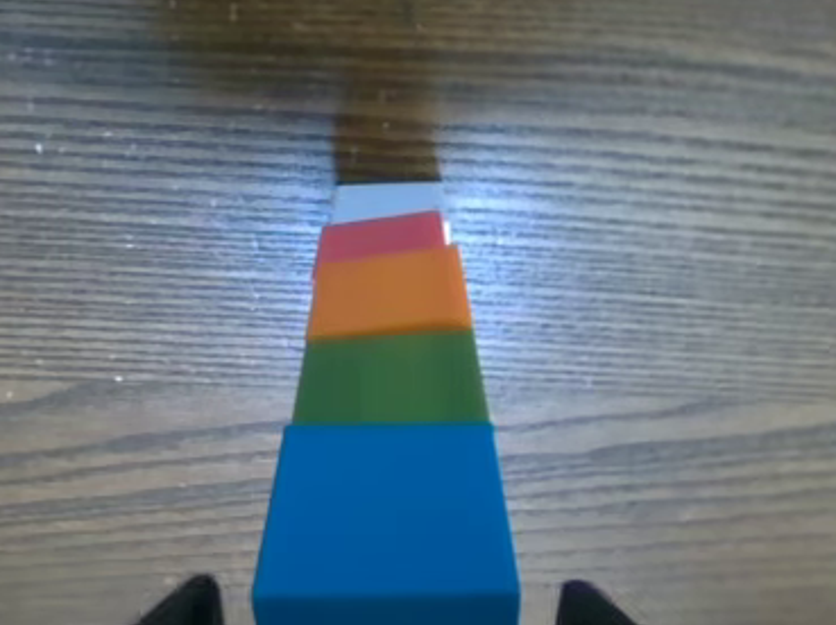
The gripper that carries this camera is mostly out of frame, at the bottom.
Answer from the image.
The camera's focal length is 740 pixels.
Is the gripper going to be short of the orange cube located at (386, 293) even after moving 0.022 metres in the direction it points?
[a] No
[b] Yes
b
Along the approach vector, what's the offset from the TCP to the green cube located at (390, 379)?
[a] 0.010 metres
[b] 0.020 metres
b
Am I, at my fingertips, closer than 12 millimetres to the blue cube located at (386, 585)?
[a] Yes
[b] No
b
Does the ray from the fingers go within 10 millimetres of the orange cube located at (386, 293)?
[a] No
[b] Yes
a
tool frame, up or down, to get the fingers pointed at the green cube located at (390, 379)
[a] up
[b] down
a
